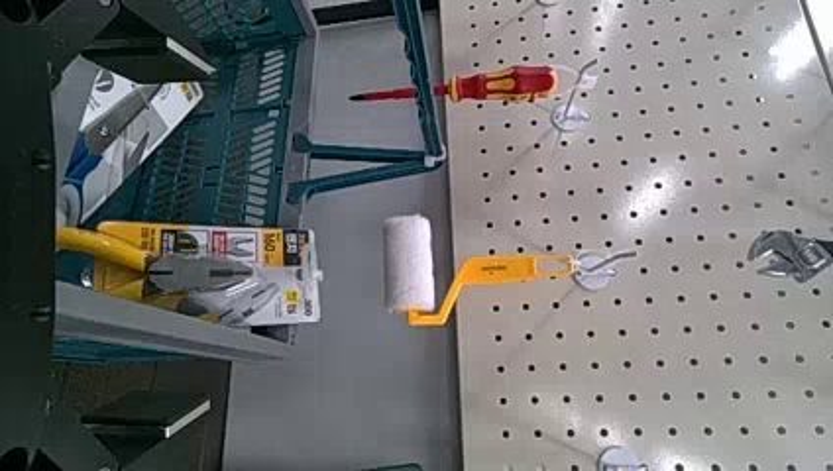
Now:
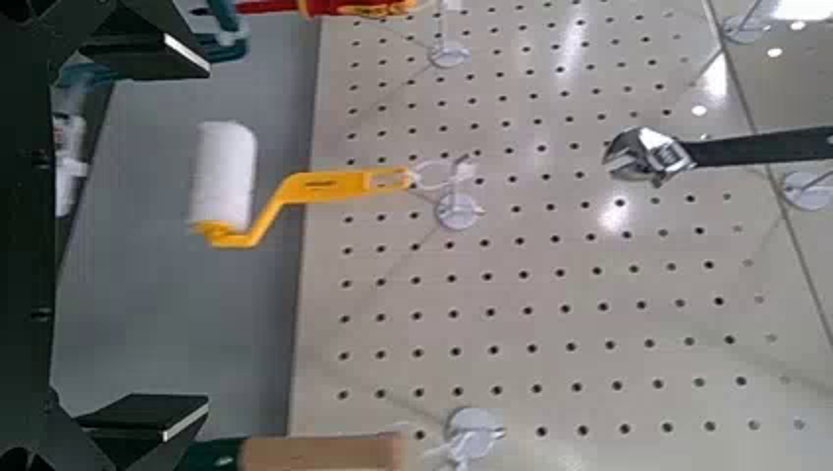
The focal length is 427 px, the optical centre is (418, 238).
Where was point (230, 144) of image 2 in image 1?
[419, 236]
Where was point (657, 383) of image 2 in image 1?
[780, 430]
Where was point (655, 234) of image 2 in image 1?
[774, 295]
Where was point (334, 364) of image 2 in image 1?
[496, 407]
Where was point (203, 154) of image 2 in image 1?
[400, 248]
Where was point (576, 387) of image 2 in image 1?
[707, 431]
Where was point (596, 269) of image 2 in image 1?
[720, 327]
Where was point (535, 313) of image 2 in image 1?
[667, 365]
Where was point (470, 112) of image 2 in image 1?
[595, 176]
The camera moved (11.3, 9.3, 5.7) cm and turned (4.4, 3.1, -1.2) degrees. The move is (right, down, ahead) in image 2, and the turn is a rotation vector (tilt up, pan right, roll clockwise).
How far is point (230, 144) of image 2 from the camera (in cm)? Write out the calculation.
In image 1: (419, 236)
Lens distortion: small
With the camera's turn undone = (419, 236) rotated by (-4.4, -3.1, 1.2) degrees = (396, 269)
Parallax in x = 396 - 230 = 166 px
Pixels from centre = 396 - 418 = -22 px
Depth = (focal length * move right - pixels from centre * move ahead) / parallax = (427 * 11.3 - (-22) * 5.7) / 166 = (4825.1 - (-125.4)) / 166 = 4950.5 / 166 = 29.8 cm
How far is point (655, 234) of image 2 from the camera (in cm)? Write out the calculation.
In image 1: (774, 295)
Lens distortion: small
With the camera's turn undone = (774, 295) rotated by (-4.4, -3.1, 1.2) degrees = (739, 333)
Parallax in y = 333 - 234 = 99 px
Pixels from centre = 333 - 238 = 95 px
Depth = (focal length * move down - pixels from centre * move ahead) / parallax = (427 * 9.3 - 95 * 5.7) / 99 = (3971.1 - 541.5) / 99 = 3429.6 / 99 = 34.6 cm
